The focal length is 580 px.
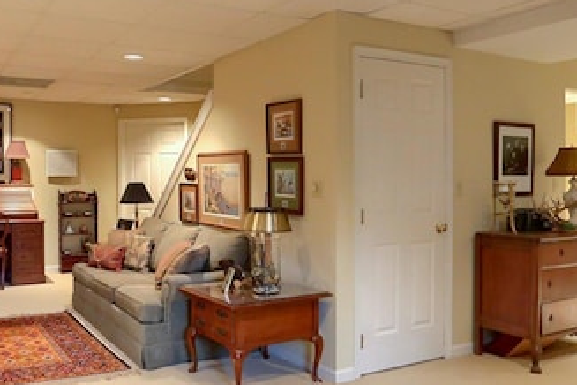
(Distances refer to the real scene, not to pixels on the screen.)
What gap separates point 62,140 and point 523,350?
612 centimetres

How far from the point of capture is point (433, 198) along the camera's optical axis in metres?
4.44

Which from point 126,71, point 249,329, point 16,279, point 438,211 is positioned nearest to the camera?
point 249,329

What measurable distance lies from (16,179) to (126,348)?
4178 mm

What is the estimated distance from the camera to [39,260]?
23.0ft

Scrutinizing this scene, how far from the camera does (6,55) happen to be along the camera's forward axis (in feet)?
15.8

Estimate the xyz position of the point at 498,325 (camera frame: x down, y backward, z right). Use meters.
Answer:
(0.98, -4.57, 1.52)

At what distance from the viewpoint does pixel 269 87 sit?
177 inches

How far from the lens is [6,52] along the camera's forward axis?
4678 mm

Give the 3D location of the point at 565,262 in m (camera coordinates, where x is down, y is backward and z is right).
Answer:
(0.50, -4.52, 1.97)

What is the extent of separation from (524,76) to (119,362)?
3.94 m

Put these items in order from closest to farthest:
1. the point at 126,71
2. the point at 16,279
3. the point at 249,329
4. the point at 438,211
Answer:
the point at 249,329
the point at 438,211
the point at 126,71
the point at 16,279

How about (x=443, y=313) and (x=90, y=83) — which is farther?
(x=90, y=83)

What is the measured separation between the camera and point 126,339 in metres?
4.26

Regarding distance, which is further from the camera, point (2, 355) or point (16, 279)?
point (16, 279)

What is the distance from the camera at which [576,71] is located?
18.1 ft

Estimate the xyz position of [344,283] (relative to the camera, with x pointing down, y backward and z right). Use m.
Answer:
(0.60, -3.96, 0.36)

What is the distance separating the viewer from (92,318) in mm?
5012

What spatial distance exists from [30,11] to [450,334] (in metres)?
3.78

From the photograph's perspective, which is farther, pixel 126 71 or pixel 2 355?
pixel 126 71

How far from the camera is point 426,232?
14.5 feet

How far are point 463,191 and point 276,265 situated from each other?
5.11ft

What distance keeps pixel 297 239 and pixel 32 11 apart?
2391mm
